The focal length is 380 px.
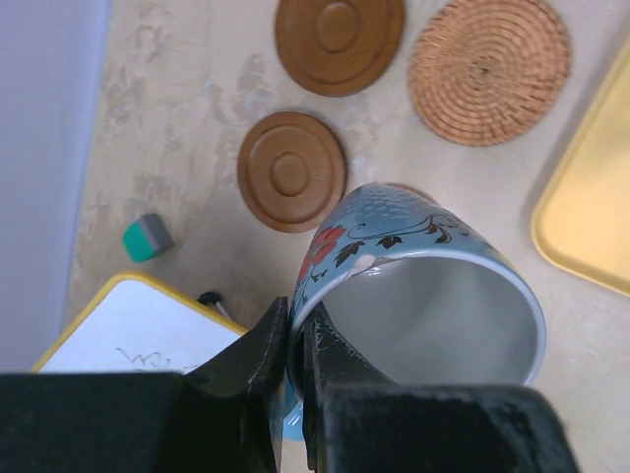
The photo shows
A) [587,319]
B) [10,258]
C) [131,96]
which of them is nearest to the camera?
[587,319]

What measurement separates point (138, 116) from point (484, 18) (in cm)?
34.9

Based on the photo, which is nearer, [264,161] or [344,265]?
[344,265]

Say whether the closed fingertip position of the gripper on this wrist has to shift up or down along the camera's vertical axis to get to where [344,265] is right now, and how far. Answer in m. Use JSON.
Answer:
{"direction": "up", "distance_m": 0.017}

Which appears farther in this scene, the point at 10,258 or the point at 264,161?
the point at 10,258

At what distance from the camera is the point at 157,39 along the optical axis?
15.11 inches

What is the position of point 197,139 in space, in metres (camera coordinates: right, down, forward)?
(-0.126, -0.103, 0.392)

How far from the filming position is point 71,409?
0.104 feet

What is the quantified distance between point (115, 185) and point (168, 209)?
0.272 ft

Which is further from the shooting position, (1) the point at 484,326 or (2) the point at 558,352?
(2) the point at 558,352

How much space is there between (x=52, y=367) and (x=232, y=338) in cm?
17.5

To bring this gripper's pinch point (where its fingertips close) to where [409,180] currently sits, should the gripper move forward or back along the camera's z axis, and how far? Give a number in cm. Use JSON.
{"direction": "forward", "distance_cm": 17.1}

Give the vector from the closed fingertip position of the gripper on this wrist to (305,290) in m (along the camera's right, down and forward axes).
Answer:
(0.004, -0.009, -0.027)

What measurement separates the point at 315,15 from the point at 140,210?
287 mm

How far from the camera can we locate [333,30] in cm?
30.9

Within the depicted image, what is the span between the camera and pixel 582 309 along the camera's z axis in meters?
0.291

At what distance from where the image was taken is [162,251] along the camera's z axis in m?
0.431

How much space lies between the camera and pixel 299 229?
1.174ft

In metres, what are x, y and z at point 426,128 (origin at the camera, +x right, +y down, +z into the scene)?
(0.085, -0.089, 0.305)

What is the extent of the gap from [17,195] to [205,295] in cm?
25.3

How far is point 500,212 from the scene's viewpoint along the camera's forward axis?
0.977ft

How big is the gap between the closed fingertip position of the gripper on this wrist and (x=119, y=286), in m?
0.198

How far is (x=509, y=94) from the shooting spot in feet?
0.898

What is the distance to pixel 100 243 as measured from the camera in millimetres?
485

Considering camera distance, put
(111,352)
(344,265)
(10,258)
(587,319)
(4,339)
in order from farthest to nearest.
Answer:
(4,339)
(10,258)
(111,352)
(587,319)
(344,265)

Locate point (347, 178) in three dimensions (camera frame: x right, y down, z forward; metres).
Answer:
(0.025, -0.054, 0.339)

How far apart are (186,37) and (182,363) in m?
0.310
